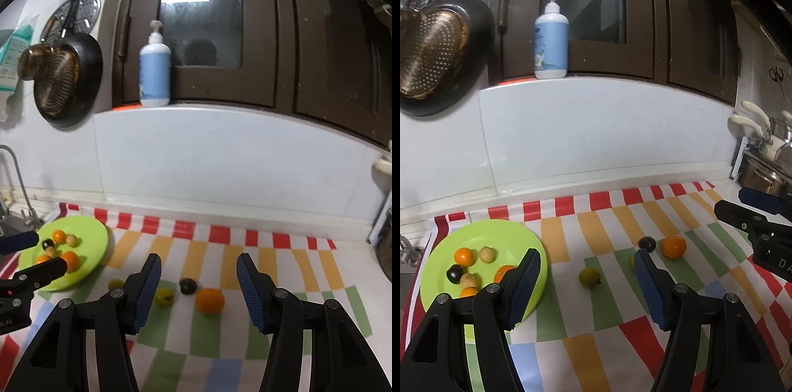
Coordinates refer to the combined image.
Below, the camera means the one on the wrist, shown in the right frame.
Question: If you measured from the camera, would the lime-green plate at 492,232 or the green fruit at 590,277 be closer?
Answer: the green fruit

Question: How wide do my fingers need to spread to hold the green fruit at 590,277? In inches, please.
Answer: 1.1 in

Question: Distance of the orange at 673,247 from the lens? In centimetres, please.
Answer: 24.8 cm

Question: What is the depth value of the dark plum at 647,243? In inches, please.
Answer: 10.5 in

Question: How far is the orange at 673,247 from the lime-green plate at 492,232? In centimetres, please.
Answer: 29.4 cm

